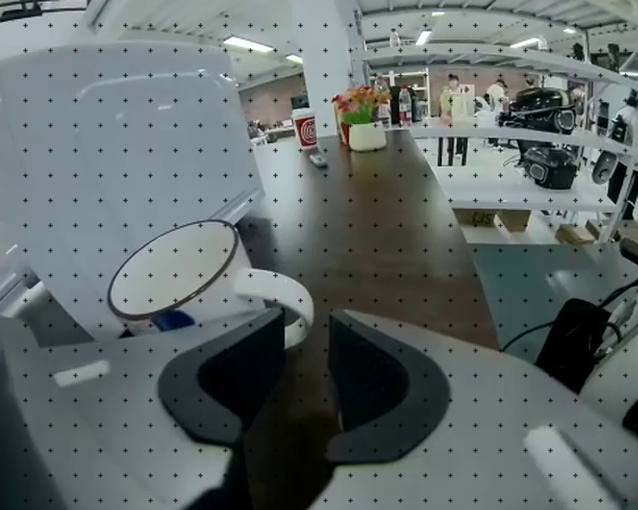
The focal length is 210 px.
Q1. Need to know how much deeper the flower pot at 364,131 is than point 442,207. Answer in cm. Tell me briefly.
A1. 24.1 cm, approximately.

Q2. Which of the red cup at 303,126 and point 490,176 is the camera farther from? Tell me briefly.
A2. Point 490,176.

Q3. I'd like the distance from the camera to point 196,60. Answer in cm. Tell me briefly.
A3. Looks like 15.1 cm.

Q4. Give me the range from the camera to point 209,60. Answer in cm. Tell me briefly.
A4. Around 16.6 cm.

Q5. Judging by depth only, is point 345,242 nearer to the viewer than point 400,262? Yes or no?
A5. No

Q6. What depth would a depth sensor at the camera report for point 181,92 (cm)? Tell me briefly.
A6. That's 15.0 cm.

